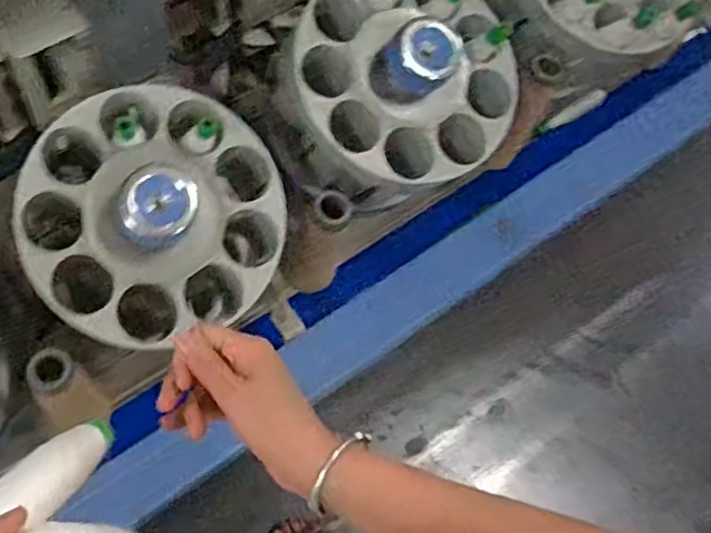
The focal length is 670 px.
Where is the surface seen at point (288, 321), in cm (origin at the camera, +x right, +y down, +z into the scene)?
(-11.4, 9.0, 110.0)

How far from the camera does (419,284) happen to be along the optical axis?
128.3 centimetres

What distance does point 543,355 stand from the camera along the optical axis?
1383 mm

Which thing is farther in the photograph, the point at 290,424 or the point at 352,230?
the point at 352,230

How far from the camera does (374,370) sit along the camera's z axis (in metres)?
1.329

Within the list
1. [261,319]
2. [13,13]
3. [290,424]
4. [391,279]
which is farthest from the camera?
[391,279]

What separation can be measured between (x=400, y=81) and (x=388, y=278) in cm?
64.4

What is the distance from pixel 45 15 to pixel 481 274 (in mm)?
865

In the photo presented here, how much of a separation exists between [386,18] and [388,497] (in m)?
0.475

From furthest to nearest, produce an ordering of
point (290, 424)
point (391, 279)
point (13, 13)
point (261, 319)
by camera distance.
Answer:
point (391, 279) → point (261, 319) → point (13, 13) → point (290, 424)

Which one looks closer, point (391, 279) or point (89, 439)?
point (89, 439)

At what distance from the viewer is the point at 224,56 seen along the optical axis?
2.965ft

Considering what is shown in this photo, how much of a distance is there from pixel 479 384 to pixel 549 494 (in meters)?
0.223

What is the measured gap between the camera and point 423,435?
1.305 m

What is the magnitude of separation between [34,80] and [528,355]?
1.049 metres

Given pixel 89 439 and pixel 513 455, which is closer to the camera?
pixel 89 439

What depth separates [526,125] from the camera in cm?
91.8

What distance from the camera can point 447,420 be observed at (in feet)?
4.362

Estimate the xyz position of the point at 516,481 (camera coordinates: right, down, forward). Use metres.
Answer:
(0.282, 0.390, 1.306)

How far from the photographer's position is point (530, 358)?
54.62 inches

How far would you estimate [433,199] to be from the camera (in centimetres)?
118.8

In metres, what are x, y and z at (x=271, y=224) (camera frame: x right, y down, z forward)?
(-0.081, -0.040, 0.623)

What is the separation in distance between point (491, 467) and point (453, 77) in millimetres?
855
